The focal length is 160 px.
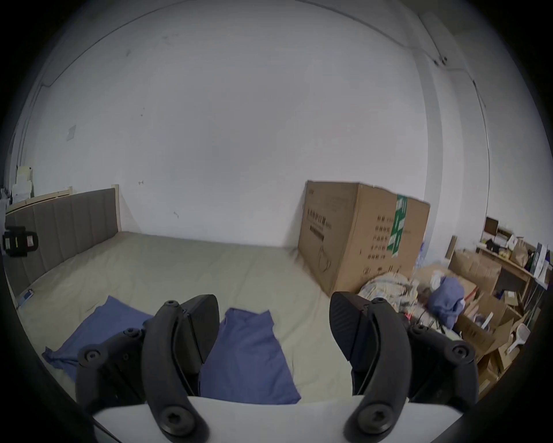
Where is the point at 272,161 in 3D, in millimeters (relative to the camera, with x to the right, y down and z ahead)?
(-29, -413, 1066)

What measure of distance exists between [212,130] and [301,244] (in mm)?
1014

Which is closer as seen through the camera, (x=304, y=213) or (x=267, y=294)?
(x=267, y=294)

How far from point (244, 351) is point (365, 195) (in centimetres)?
65.1

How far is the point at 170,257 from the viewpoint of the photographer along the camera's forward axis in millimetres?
786

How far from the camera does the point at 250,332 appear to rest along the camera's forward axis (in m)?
0.428

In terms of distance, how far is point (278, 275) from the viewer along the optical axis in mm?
800

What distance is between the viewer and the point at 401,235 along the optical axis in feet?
2.048

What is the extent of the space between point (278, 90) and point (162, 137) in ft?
2.964

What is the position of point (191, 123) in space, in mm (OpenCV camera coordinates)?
(-599, -692, 913)

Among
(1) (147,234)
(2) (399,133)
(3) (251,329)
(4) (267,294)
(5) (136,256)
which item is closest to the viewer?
(3) (251,329)

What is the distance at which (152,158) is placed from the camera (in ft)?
3.037

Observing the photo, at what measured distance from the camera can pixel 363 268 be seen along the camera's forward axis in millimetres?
630

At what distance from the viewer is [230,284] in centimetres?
67.0

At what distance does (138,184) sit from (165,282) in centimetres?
88.8

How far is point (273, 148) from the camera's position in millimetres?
1045

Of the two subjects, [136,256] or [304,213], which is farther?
[304,213]

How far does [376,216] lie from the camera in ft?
1.898

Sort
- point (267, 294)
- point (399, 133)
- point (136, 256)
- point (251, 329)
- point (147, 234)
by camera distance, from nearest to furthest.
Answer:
1. point (251, 329)
2. point (267, 294)
3. point (136, 256)
4. point (147, 234)
5. point (399, 133)

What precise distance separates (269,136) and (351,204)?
2.466 ft

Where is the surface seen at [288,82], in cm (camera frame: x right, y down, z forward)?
(8.8, -102.9, 92.3)

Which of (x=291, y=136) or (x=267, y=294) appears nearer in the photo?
(x=267, y=294)

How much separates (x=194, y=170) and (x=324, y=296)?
1.092 metres
